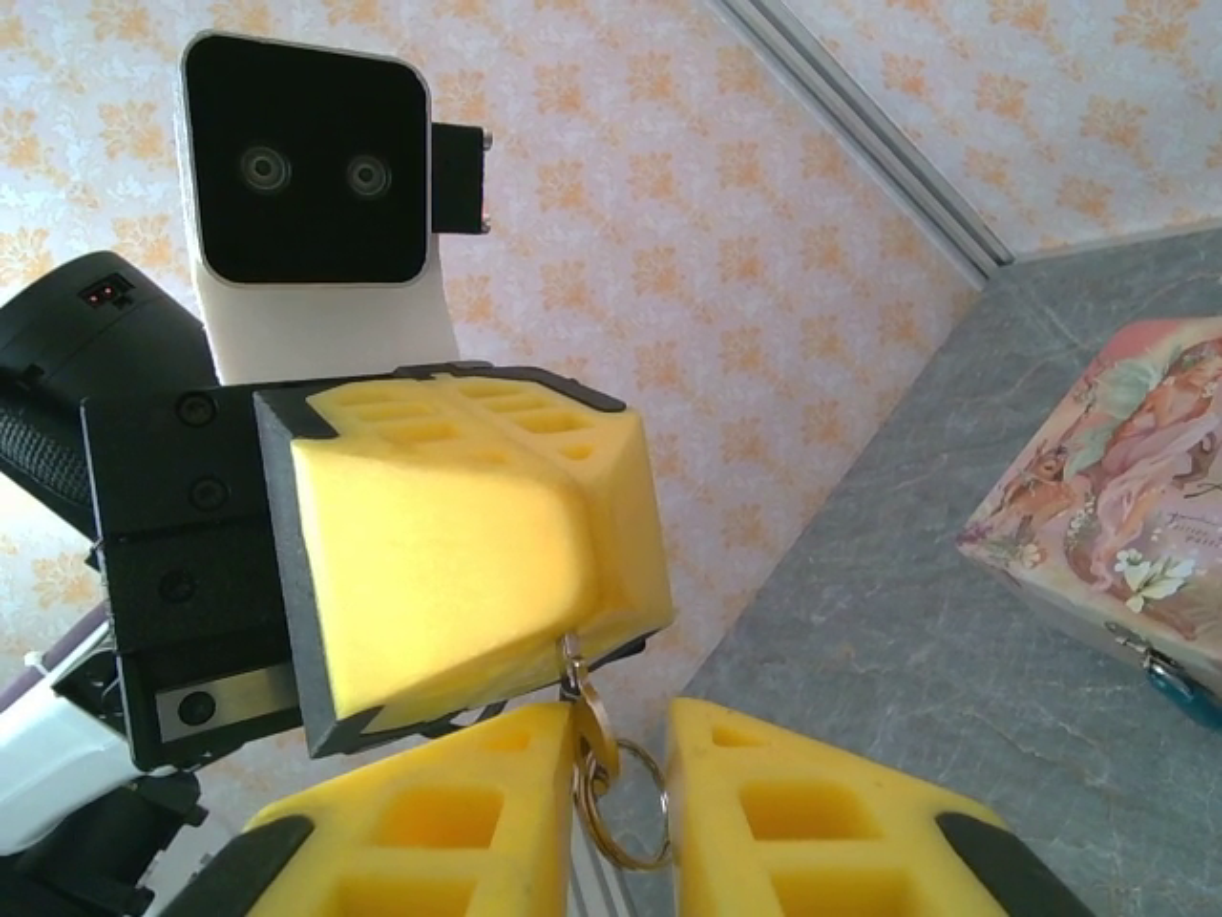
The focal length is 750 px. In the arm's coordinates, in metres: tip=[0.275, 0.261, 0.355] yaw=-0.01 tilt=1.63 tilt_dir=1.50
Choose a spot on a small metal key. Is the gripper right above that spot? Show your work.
Small metal key: pixel (585, 703)
Going straight down, the gripper lands at: (621, 733)
Error right in the picture ≈ 0.001 m
Error up in the picture ≈ 0.000 m
Picture right, in the arm's axes = (cos(yaw), sin(yaw)) = (cos(-0.01), sin(-0.01)) = (1.000, -0.010)
Picture up, in the arm's axes = (-sin(yaw), cos(yaw)) = (0.010, 1.000)
Move = error right · picture right + error up · picture up = 0.001 · (1.000, -0.010) + 0.000 · (0.010, 1.000) = (0.001, 0.000) m
New position = tip + move = (0.275, 0.261) + (0.001, 0.000) = (0.276, 0.261) m
Distance to move = √(0.001² + 0.000²) = 0.001 m
Lined up (within 0.02 m)? 0.001 < 0.02, so yes
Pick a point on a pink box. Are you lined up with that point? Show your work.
Pink box: pixel (1127, 497)
Going straight down, the gripper lands at: (621, 733)
Error right in the picture ≈ 0.107 m
Error up in the picture ≈ 0.266 m
Picture right, in the arm's axes = (cos(yaw), sin(yaw)) = (cos(-0.01), sin(-0.01)) = (1.000, -0.010)
Picture up, in the arm's axes = (-sin(yaw), cos(yaw)) = (0.010, 1.000)
Move = error right · picture right + error up · picture up = 0.107 · (1.000, -0.010) + 0.266 · (0.010, 1.000) = (0.110, 0.265) m
New position = tip + move = (0.275, 0.261) + (0.110, 0.265) = (0.385, 0.526) m
Distance to move = √(0.110² + 0.265²) = 0.287 m
Lined up (within 0.02 m)? 0.287 ≥ 0.02, so no
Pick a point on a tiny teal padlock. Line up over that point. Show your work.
Tiny teal padlock: pixel (1184, 692)
Going straight down, the gripper lands at: (621, 733)
Error right in the picture ≈ 0.058 m
Error up in the picture ≈ 0.201 m
Picture right, in the arm's axes = (cos(yaw), sin(yaw)) = (cos(-0.01), sin(-0.01)) = (1.000, -0.010)
Picture up, in the arm's axes = (-sin(yaw), cos(yaw)) = (0.010, 1.000)
Move = error right · picture right + error up · picture up = 0.058 · (1.000, -0.010) + 0.201 · (0.010, 1.000) = (0.060, 0.200) m
New position = tip + move = (0.275, 0.261) + (0.060, 0.200) = (0.335, 0.461) m
Distance to move = √(0.060² + 0.200²) = 0.209 m
Already lined up (within 0.02 m)? 0.209 ≥ 0.02, so no
